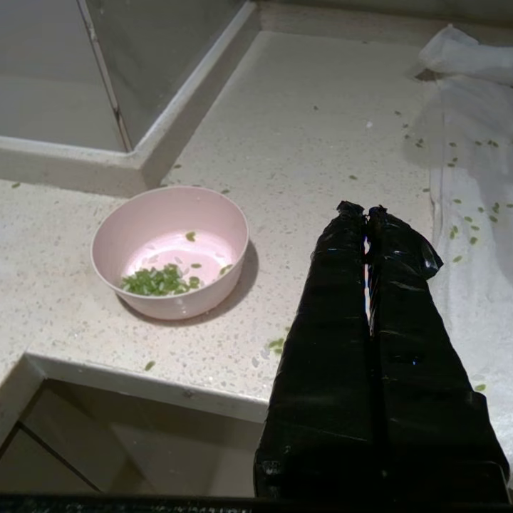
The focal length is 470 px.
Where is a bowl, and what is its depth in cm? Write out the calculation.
Position in the image: (174, 235)
Endpoints: (123, 300), (226, 197)
Size in pixels = √((226 - 123)² + (300 - 197)²) = 146 px
Actual size ≈ 11.8 cm
Depth = focal length × actual size / size in pixels = 470 × 11.8 / 146 = 38.0 cm
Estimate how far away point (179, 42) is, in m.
0.487
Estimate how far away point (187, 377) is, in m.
0.331
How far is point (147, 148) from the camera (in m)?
0.439
